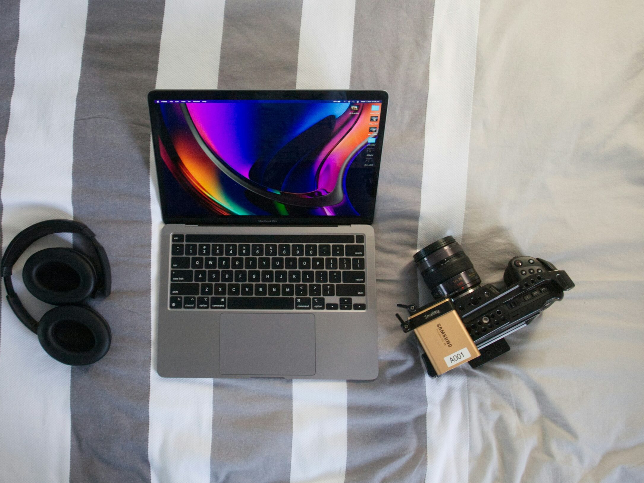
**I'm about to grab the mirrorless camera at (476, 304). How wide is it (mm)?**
224

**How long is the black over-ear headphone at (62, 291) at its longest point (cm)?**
20.2

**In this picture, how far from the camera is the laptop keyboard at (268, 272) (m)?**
0.792

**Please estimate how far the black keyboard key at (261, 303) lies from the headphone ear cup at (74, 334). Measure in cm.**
26.2

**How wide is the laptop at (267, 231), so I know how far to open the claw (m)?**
0.285

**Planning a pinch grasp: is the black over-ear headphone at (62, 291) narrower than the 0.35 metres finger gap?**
yes

